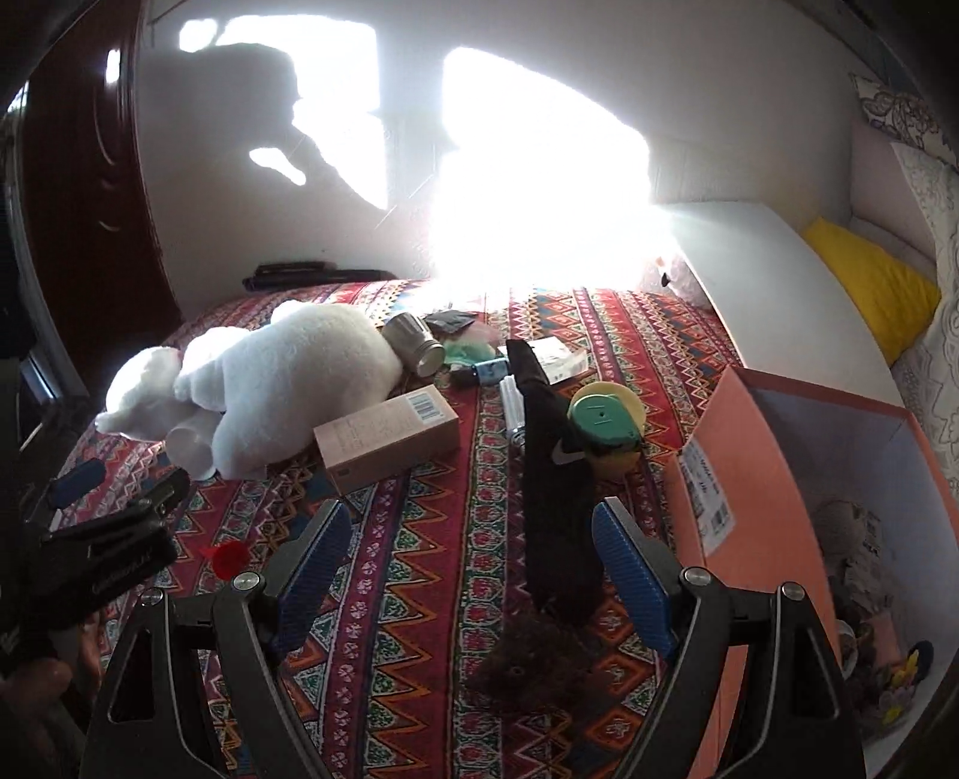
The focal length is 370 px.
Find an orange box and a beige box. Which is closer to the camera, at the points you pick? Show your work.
Orange box: pixel (774, 447), depth ≈ 15.2 cm
Beige box: pixel (397, 434), depth ≈ 29.0 cm
Depths: 15.2 < 29.0
Closer: orange box
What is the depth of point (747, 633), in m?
0.054
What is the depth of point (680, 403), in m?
0.367
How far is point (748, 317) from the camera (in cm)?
39.3
